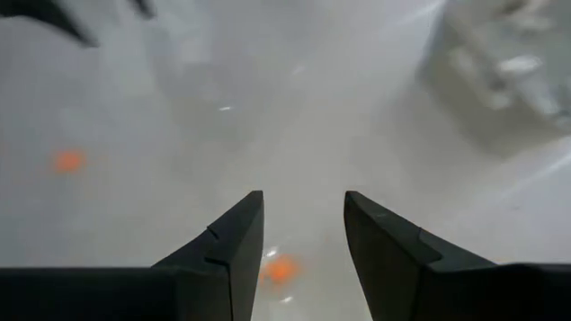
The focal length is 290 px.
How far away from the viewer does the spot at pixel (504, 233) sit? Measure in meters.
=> approximately 0.240 m
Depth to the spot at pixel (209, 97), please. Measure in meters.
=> approximately 0.309 m
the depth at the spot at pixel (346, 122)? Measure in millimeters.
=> approximately 284 mm
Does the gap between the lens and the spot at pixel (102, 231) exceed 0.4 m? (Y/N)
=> N
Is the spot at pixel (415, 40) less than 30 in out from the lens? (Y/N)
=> Y
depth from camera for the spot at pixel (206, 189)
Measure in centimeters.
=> approximately 27.9 cm
